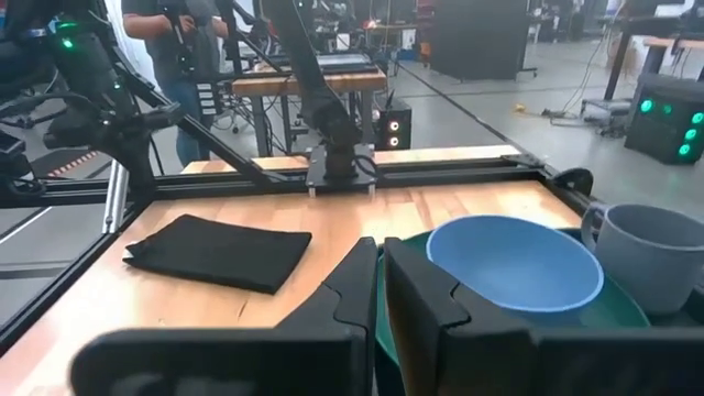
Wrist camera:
depth from camera for the point at (56, 47)
A rough figure will do.
Roughly 42 centimetres from the viewpoint.
Is the point at (477, 36) nearer to the point the photo was taken from than the point at (105, 143)? Reply YES or NO.
NO
What's the distance from my viewpoint to the bowl at (515, 262)? A rough figure will do.
It's about 38 centimetres away.
